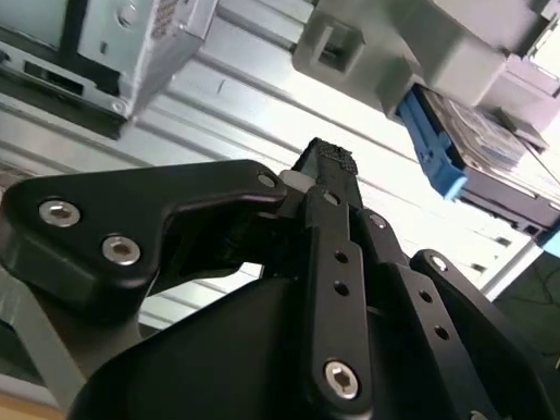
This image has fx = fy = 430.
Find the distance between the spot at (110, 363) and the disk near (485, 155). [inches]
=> 8.9 inches.
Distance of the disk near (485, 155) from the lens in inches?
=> 9.2 inches.
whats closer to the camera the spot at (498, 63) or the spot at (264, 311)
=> The spot at (264, 311).
